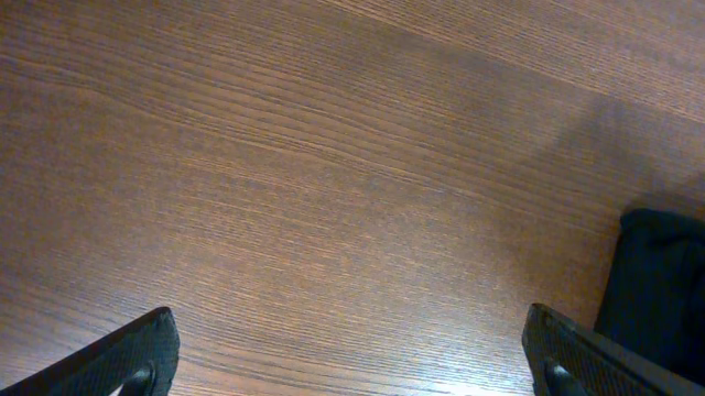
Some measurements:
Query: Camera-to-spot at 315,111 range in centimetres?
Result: 24.8
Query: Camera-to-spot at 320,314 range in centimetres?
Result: 25.7
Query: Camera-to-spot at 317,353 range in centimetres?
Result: 25.9
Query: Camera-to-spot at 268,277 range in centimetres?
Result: 25.1
